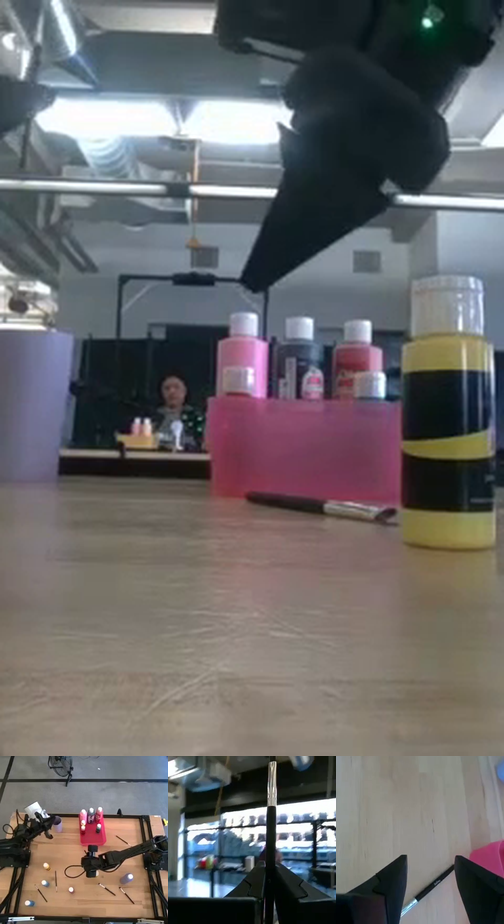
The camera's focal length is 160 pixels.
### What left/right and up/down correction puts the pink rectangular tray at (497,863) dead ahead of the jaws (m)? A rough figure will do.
0.09 metres to the right and 0.05 metres down.

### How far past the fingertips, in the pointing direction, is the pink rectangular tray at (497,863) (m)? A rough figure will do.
0.09 metres.

